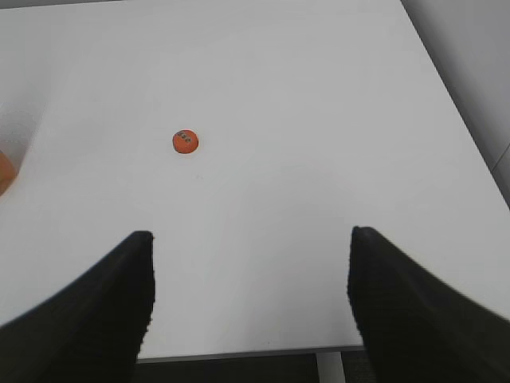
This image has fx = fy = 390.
**For alignment with the small round orange screw cap at pixel 185,139, what lateral step should the arm take?**
left 7.5 cm

**From the tips of the fingers, how far forward along the approach axis is the small round orange screw cap at pixel 185,139?**
34.5 cm

